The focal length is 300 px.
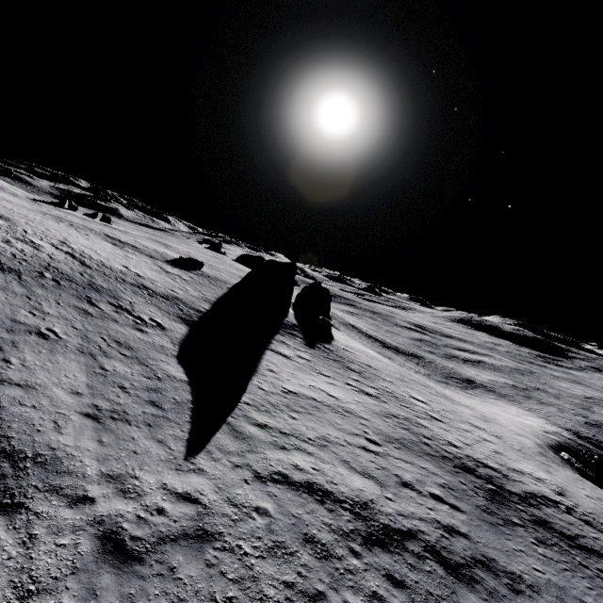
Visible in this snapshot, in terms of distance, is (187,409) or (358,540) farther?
(187,409)

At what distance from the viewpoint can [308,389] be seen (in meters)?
17.8

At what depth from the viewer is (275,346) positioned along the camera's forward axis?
23.7 m

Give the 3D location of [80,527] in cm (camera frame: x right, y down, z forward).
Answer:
(-473, 484, 646)

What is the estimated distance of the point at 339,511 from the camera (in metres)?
9.50

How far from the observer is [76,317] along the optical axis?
14.4 meters

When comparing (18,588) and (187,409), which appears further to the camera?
(187,409)

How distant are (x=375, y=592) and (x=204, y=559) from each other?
13.9 feet

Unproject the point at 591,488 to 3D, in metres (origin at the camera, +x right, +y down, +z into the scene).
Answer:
(19.14, 12.36, 19.92)

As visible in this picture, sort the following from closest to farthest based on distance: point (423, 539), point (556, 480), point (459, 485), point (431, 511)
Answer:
point (423, 539) < point (431, 511) < point (459, 485) < point (556, 480)

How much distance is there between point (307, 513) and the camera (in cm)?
898

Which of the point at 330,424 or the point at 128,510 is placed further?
the point at 330,424

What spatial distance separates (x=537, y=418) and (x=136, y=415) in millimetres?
72926

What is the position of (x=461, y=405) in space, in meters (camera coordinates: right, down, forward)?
(15.74, 10.26, 29.72)

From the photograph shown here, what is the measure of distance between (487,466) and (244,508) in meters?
14.7

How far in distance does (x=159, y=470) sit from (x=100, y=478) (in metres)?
1.45

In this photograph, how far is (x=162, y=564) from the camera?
249 inches

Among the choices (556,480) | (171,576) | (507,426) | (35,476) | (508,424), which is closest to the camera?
(171,576)

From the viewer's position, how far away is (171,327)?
18516mm

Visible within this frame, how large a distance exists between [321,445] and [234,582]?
6720 mm

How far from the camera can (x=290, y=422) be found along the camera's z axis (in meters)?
13.6

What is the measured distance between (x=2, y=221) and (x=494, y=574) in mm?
33223

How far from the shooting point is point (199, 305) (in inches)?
989
